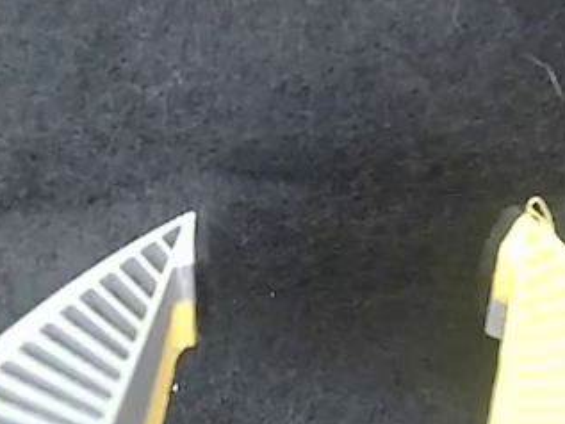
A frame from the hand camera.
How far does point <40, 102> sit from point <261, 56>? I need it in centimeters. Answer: 3.5 cm
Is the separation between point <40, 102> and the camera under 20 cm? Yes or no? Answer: yes
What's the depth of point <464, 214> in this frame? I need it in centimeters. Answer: 12.9 cm
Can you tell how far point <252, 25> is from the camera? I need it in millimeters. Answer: 117 mm
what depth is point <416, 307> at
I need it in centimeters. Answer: 13.6 cm
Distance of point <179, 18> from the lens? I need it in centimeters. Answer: 11.7 cm
